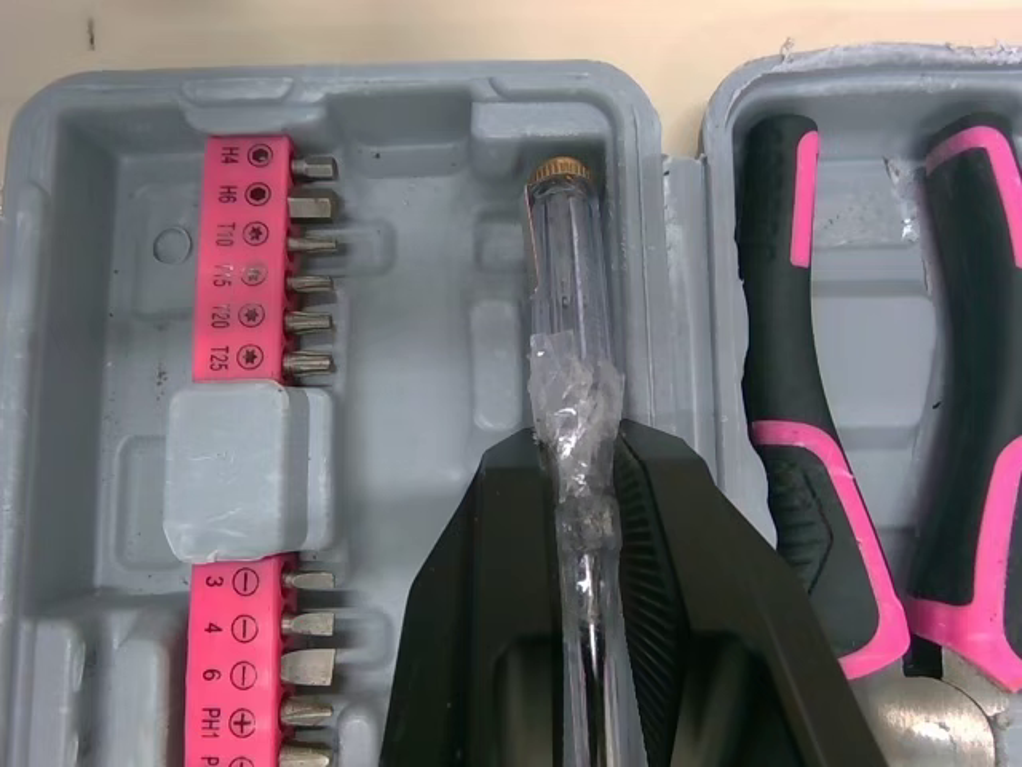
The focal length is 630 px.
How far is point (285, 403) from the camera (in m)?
0.108
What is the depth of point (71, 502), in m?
0.113
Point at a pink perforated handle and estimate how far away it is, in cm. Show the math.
Location: (966, 579)
Opposite edges: (964, 120), (964, 655)
Apparent size = 655 - 120 = 535 px
True size ≈ 9.5 cm
Depth = focal length · true size / apparent size = 630 · 9.5 / 535 = 11.2 cm
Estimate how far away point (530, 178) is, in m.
0.117
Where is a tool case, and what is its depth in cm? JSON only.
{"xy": [435, 144], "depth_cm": 12.3}
